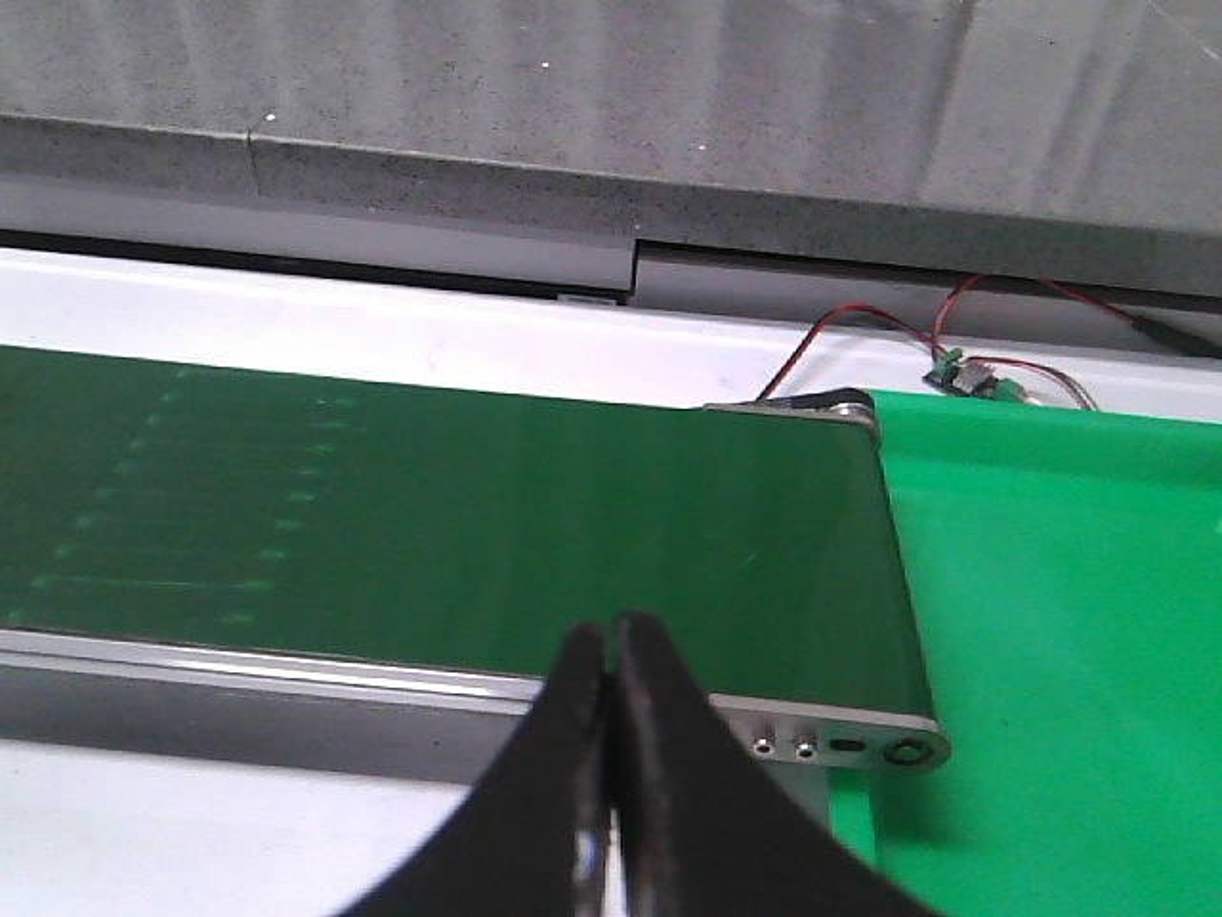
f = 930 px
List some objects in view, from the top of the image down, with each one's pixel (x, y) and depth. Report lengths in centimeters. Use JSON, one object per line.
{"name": "dark green metal panel", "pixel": [144, 499], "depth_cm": 35.1}
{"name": "bright green mat", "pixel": [1064, 568], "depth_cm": 43.3}

